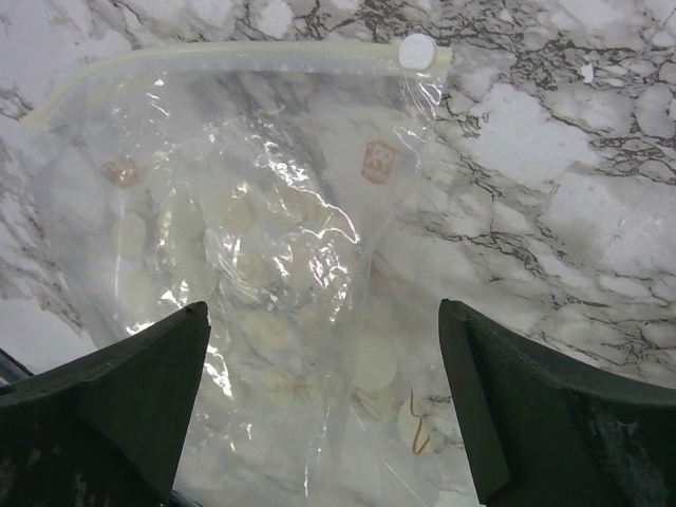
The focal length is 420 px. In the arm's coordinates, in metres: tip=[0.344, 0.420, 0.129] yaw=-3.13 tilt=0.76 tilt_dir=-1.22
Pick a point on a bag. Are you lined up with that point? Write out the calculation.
Bag: pixel (233, 176)
Going straight down, the gripper lands at: (388, 260)
Gap right in the picture ≈ -0.101 m
Gap up in the picture ≈ 0.052 m
Picture right, in the arm's axes = (cos(yaw), sin(yaw)) = (cos(-3.13), sin(-3.13)) = (-1.000, -0.012)
Picture up, in the arm's axes = (-sin(yaw), cos(yaw)) = (0.012, -1.000)
Move = gap right × picture right + gap up × picture up = -0.101 × (-1.000, -0.012) + 0.052 × (0.012, -1.000) = (0.102, -0.051) m
Goal = tip + move = (0.344, 0.420) + (0.102, -0.051) = (0.446, 0.369) m
Distance to move = √(0.102² + (-0.051)²) = 0.114 m
Lined up (within 0.02 m)? 0.114 ≥ 0.02, so no
